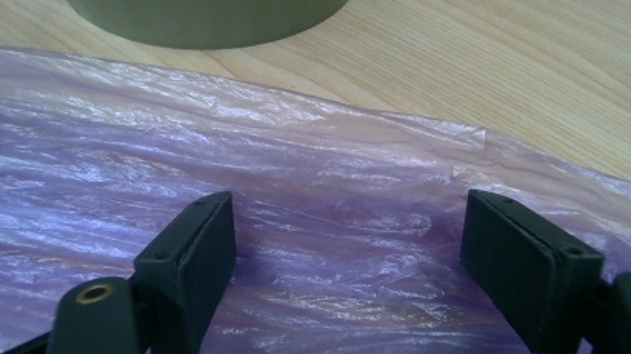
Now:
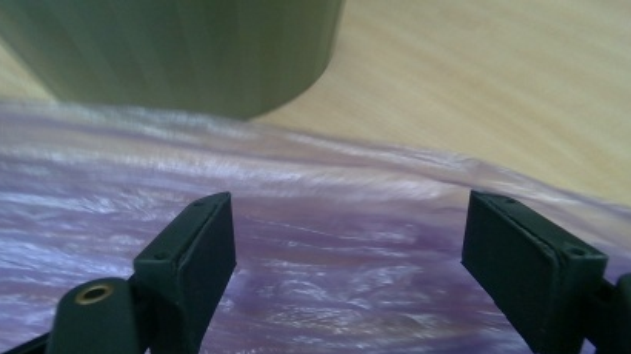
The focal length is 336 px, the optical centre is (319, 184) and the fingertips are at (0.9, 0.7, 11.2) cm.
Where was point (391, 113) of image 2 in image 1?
[421, 34]
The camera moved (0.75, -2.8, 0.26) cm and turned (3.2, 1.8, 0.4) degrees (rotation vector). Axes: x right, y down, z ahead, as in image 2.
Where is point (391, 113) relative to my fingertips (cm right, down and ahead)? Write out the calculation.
Match in image 1: (421, 34)
Lens distortion: small
Without the rotation = (421, 34) rotated by (-3.2, -1.8, -0.4) degrees = (406, 57)
Disparity in y = 57 - 113 = -56 px
Pixels from centre = 57 - 184 = -127 px
Depth = (focal length × move down - pixels from centre × move ahead) / disparity = (336 × (-2.8) - (-127) × 0.26) / (-56) = (-940.8 - (-33.02)) / (-56) = -907.78 / (-56) = 16.2 cm
Right of the camera = (x - centre x) × depth / focal length = (391 - 319) × 16.2 / 336 = 3.5 cm
Down from the camera = (y - centre y) × depth / focal length = (113 - 184) × 16.2 / 336 = -3.4 cm
From the fingertips = (right, down, depth) - fingertips = (3.5, -3.4, 16.2) - (0.9, 0.7, 11.2) = (2.6, -4.1, 5.0) cm
Between the fingers? no
